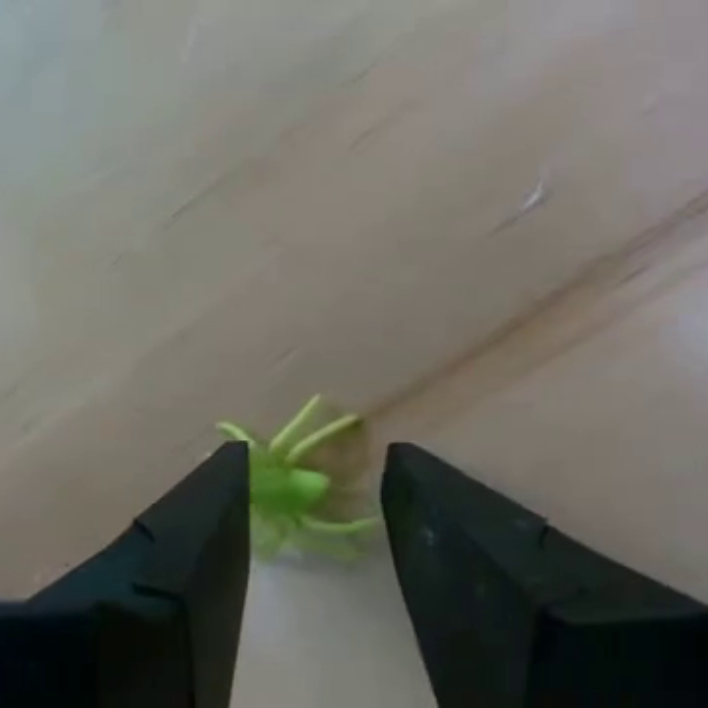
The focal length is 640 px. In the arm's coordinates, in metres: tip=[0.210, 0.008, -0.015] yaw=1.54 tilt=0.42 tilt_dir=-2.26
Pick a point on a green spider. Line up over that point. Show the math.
Green spider: at (290, 488)
Going straight down, the gripper lands at: (322, 470)
Gap right in the image ~ -0.006 m
Gap up in the image ~ -0.004 m
Image right, in the arm's axes = (cos(yaw), sin(yaw)) = (cos(1.54), sin(1.54)) = (0.031, 1.000)
Image up, in the arm's axes = (-sin(yaw), cos(yaw)) = (-1.000, 0.031)
Move = gap right * image right + gap up * image up = -0.006 * (0.031, 1.000) + (-0.004) * (-1.000, 0.031) = (0.004, -0.006) m
Target = tip + move = (0.210, 0.008) + (0.004, -0.006) = (0.214, 0.002) m
Distance to move = sqrt(0.004**2 + (-0.006)**2) = 0.007 m
Already lined up (within 0.02 m)? 0.007 < 0.02, so yes
